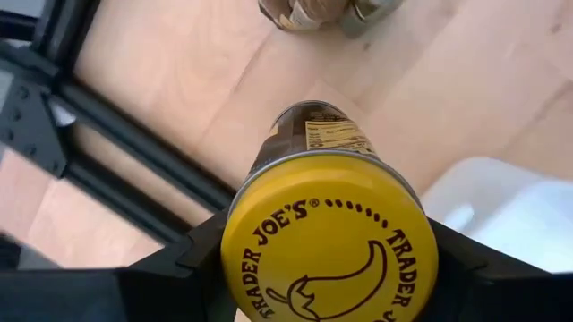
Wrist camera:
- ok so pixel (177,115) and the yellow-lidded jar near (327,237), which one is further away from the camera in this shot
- Pixel (177,115).
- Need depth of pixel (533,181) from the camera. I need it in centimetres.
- The camera is 14.0 centimetres from pixel (533,181).
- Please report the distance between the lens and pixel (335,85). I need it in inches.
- Roughly 8.3 inches from the viewpoint.
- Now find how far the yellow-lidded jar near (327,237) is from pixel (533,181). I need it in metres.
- Roughly 0.136 metres in a straight line.
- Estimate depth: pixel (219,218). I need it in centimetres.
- Estimated at 8.4 centimetres.
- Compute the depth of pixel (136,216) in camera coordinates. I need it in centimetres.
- Approximately 23.9 centimetres.
